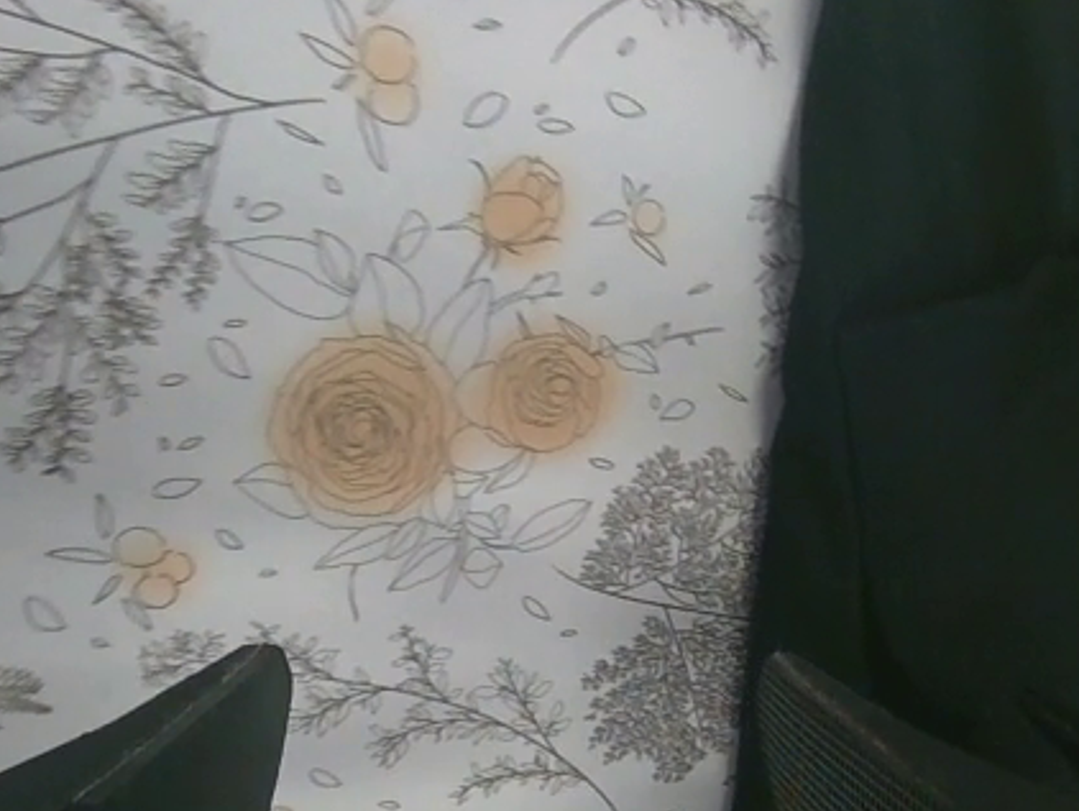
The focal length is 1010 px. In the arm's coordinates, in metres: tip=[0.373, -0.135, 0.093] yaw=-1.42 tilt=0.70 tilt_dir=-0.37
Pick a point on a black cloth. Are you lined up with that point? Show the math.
Black cloth: at (1070, 438)
Where the gripper would land if lowered vertically: (383, 538)
Offset right in the image ≈ 0.188 m
Offset up in the image ≈ 0.012 m
Image right, in the arm's axes = (cos(yaw), sin(yaw)) = (cos(-1.42), sin(-1.42)) = (0.150, -0.989)
Image up, in the arm's axes = (-sin(yaw), cos(yaw)) = (0.989, 0.150)
Move = offset right × image right + offset up × image up = 0.188 × (0.150, -0.989) + 0.012 × (0.989, 0.150) = (0.040, -0.184) m
Goal = tip + move = (0.373, -0.135) + (0.040, -0.184) = (0.413, -0.319) m
Length of the move = √(0.040² + (-0.184)²) = 0.188 m
Lined up (within 0.02 m)? 0.188 ≥ 0.02, so no
